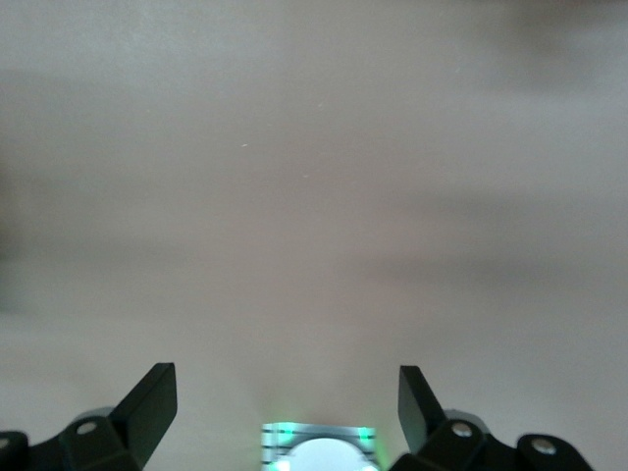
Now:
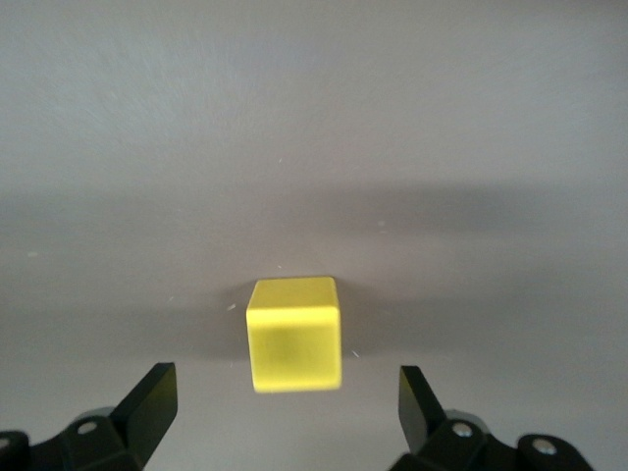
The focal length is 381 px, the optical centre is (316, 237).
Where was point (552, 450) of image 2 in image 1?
on the gripper
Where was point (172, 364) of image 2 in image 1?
on the gripper
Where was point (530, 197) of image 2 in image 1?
[397, 95]
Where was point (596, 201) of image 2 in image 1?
[432, 99]
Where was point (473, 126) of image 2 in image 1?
[368, 55]
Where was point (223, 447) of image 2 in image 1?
[235, 227]
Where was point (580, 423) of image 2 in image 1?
[426, 228]
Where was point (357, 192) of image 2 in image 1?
[309, 87]
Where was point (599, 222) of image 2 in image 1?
[434, 111]
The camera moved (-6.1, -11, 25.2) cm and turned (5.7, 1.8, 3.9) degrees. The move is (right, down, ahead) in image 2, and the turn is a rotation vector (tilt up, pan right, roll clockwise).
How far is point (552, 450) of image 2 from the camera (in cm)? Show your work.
Match in image 1: it moves with the camera, so can't triangulate
Depth: about 9.3 cm
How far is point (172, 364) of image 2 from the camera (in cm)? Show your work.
Match in image 1: it moves with the camera, so can't triangulate
Depth: about 14.9 cm
